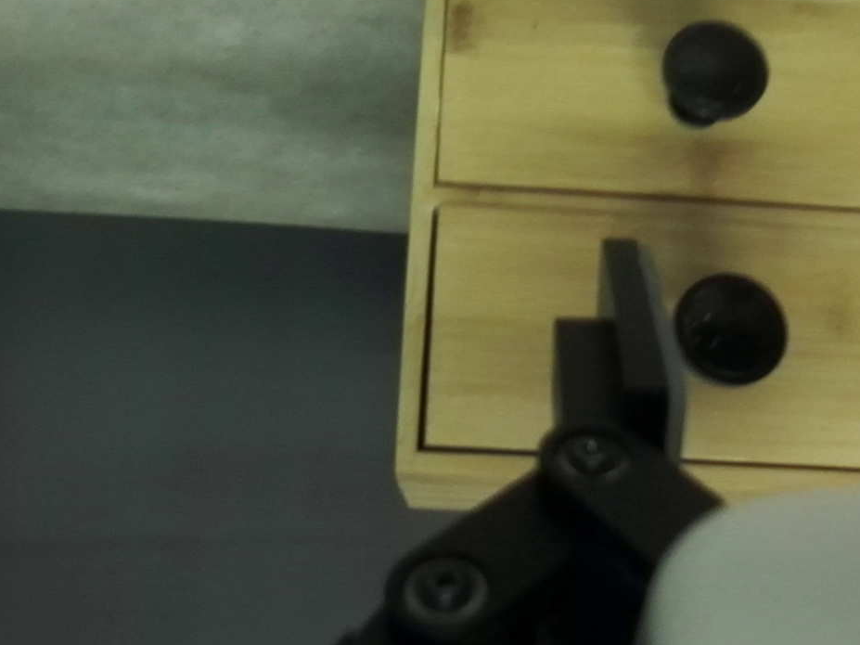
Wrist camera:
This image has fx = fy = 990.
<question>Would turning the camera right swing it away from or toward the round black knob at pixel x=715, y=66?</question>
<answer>Toward.</answer>
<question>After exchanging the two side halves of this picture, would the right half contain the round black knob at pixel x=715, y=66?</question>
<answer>No.</answer>
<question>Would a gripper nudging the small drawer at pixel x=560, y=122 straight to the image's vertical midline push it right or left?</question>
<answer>Left.</answer>
